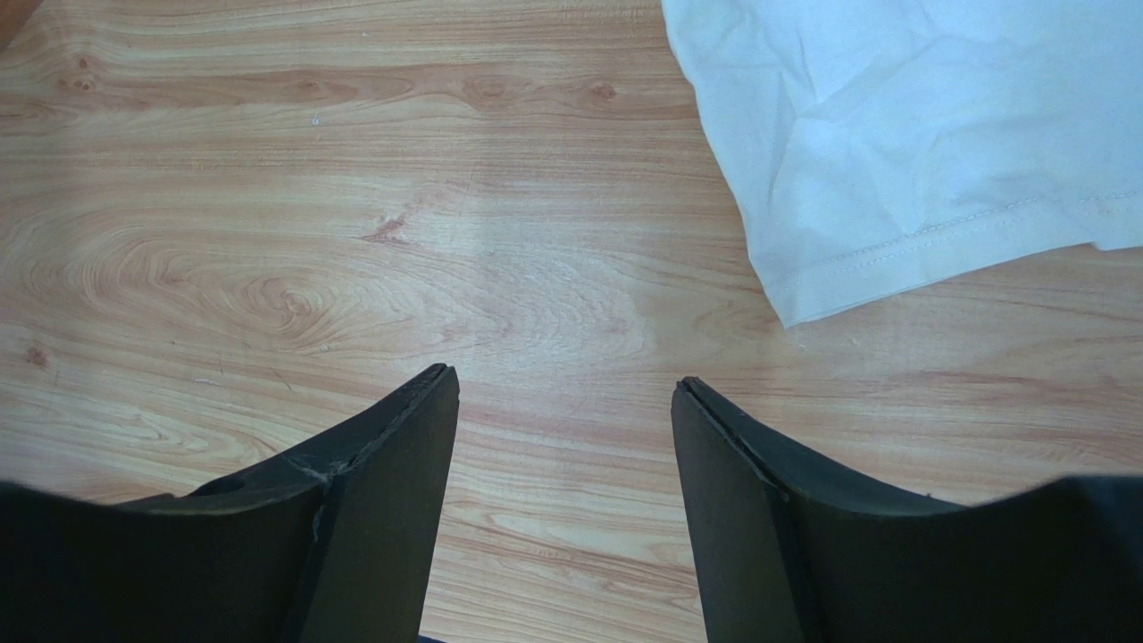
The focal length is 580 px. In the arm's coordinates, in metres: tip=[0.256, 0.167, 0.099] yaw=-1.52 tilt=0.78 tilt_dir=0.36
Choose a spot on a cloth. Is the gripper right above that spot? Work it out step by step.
Cloth: pixel (922, 123)
Spot straight below the gripper: (629, 330)
Offset right in the image: about 0.098 m
Offset up in the image: about 0.073 m
Image right, in the arm's axes = (cos(yaw), sin(yaw)) = (cos(-1.52), sin(-1.52)) = (0.051, -0.999)
Image up, in the arm's axes = (-sin(yaw), cos(yaw)) = (0.999, 0.051)
Move = offset right * image right + offset up * image up = 0.098 * (0.051, -0.999) + 0.073 * (0.999, 0.051) = (0.078, -0.094) m
Goal = tip + move = (0.256, 0.167) + (0.078, -0.094) = (0.334, 0.073) m
Distance to move = sqrt(0.078^2 + (-0.094)^2) = 0.122 m
Lined up (within 0.02 m)? 0.122 >= 0.02, so no
